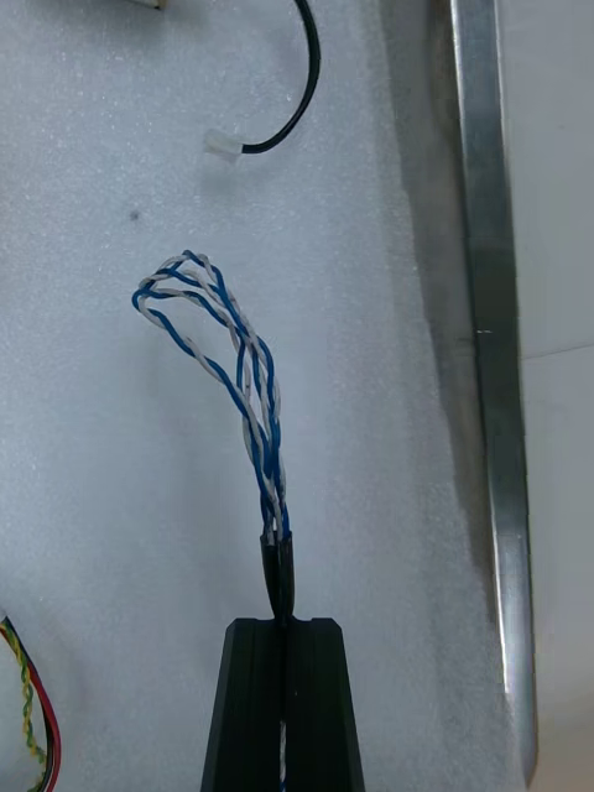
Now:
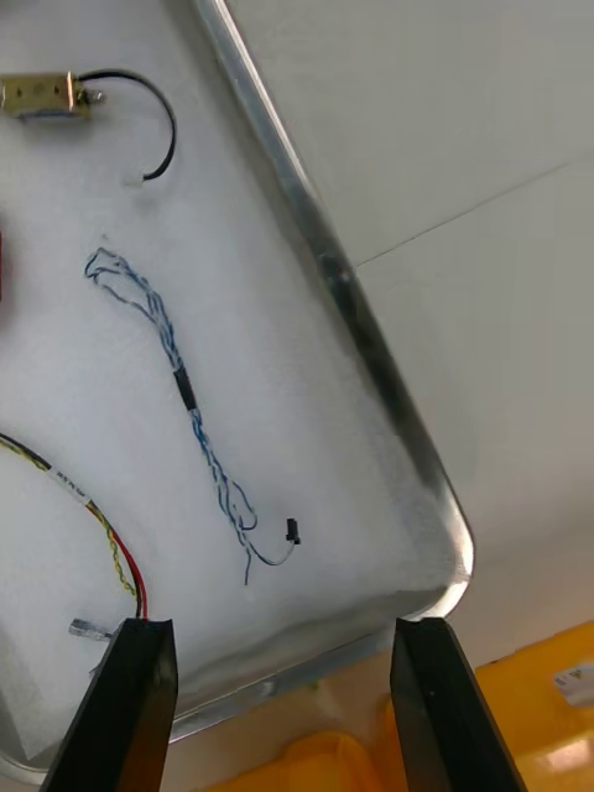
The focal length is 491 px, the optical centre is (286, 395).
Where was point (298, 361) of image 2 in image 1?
[380, 485]
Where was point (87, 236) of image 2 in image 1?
[105, 210]
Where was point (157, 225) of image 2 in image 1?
[231, 228]
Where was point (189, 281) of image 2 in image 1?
[257, 330]
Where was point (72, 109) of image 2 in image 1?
out of view
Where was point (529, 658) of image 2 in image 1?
out of view
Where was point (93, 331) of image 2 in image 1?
[76, 367]
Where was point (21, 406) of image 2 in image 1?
out of view
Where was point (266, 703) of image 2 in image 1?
out of view
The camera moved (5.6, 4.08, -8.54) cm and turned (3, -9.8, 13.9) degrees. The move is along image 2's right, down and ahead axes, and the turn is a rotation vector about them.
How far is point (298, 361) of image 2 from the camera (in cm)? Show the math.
Same point in image 1: (380, 485)
Lens distortion: small
Corrected for the turn = (380, 485) rotated by (-3, 9.8, -13.9) degrees = (495, 480)
Shift in x = 495 − 298 = 197 px
Pixels from centre = 495 − 286 = 209 px
Depth = (focal length × move right − pixels from centre × move ahead) / shift = (491 × 5.6 − 209 × (-8.54)) / 197 = (2749.6 − (-1784.86)) / 197 = 4534.46 / 197 = 23.0 cm
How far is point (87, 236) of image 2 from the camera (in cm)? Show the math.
Same point in image 1: (105, 210)
Lens distortion: small
Corrected for the turn = (105, 210) rotated by (-3, 9.8, -13.9) degrees = (164, 283)
Shift in x = 164 − 87 = 77 px
Pixels from centre = 164 − 286 = -122 px
Depth = (focal length × move right − pixels from centre × move ahead) / shift = (491 × 5.6 − (-122) × (-8.54)) / 77 = (2749.6 − 1041.88) / 77 = 1707.72 / 77 = 22.2 cm
